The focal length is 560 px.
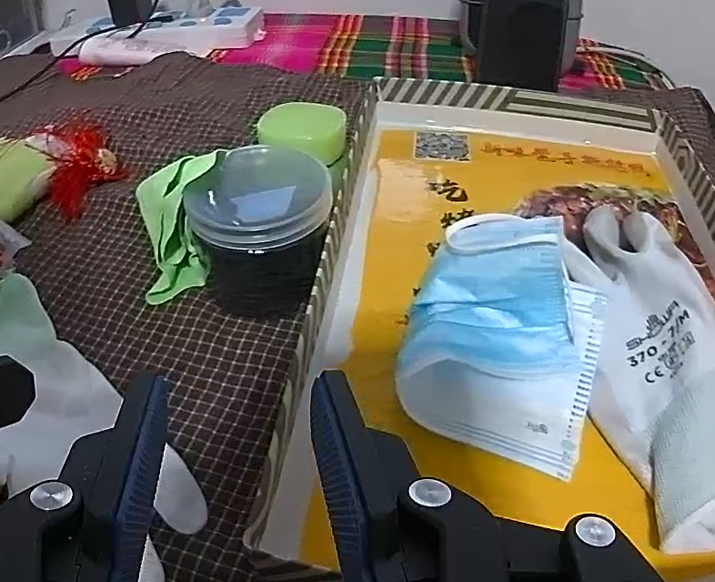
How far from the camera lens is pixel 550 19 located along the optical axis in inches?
16.74

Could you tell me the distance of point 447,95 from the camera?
1.252 feet

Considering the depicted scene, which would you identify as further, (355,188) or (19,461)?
(355,188)

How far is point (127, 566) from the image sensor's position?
0.073m

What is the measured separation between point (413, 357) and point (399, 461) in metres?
0.130

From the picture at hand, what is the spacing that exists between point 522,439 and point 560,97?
0.869ft

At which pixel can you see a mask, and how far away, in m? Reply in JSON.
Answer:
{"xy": [497, 324], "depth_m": 0.235}

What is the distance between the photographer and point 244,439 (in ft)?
0.736

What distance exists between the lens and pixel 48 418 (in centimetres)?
21.5

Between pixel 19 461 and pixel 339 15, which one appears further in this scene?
pixel 339 15

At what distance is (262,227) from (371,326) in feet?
0.230

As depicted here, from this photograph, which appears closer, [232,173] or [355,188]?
[232,173]

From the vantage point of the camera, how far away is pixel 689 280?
225 mm

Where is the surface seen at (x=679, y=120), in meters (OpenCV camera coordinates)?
(0.287, -0.135, 0.411)

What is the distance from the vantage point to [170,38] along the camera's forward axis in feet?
1.739

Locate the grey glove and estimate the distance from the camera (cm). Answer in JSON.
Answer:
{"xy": [683, 365], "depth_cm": 21.3}

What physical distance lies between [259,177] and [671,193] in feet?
0.940

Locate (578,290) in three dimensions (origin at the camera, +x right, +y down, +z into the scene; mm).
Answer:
(100, 1, 239)

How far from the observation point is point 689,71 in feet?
1.911
